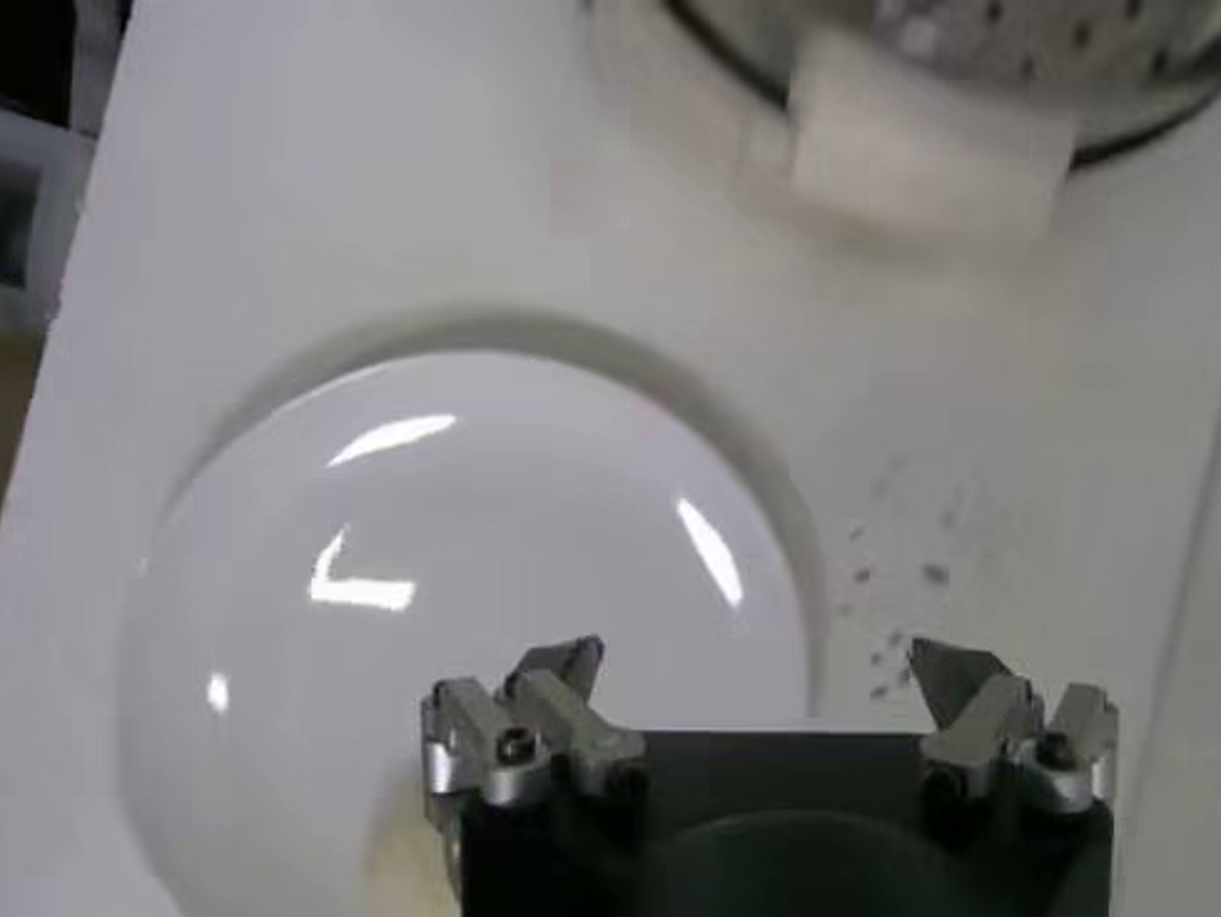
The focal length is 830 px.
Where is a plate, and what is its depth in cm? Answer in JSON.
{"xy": [462, 574], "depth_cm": 39.8}
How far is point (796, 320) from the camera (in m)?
0.433
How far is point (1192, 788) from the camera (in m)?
0.439
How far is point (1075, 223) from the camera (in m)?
0.462
